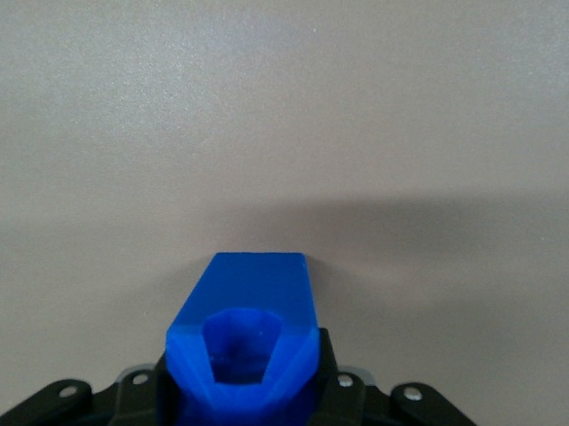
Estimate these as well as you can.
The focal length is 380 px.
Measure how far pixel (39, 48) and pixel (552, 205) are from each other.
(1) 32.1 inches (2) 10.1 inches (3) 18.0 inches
2
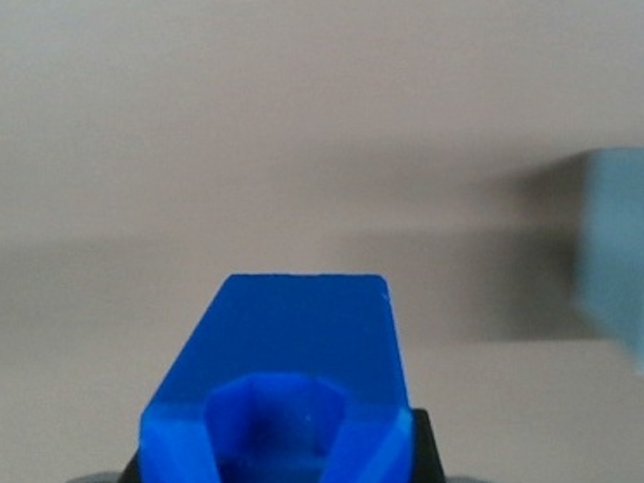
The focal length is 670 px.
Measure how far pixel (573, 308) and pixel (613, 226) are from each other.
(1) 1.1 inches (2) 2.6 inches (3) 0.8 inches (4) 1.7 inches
2
